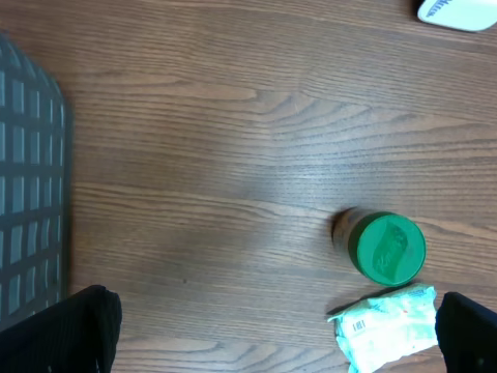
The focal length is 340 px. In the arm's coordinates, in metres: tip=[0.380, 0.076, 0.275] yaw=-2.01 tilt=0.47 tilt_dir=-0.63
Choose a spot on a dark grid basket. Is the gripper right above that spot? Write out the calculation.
Dark grid basket: at (6, 109)
Going straight down, the gripper lands at: (250, 218)
Offset right in the image ≈ -0.171 m
Offset up in the image ≈ 0.086 m
Image right, in the arm's axes = (cos(yaw), sin(yaw)) = (cos(-2.01), sin(-2.01)) = (-0.425, -0.905)
Image up, in the arm's axes = (-sin(yaw), cos(yaw)) = (0.905, -0.425)
Move = offset right · image right + offset up · image up = -0.171 · (-0.425, -0.905) + 0.086 · (0.905, -0.425) = (0.151, 0.118) m
Target = tip + move = (0.380, 0.076) + (0.151, 0.118) = (0.531, 0.194) m
Distance to move = √(0.151² + 0.118²) = 0.192 m
Lined up (within 0.02 m)? 0.192 ≥ 0.02, so no
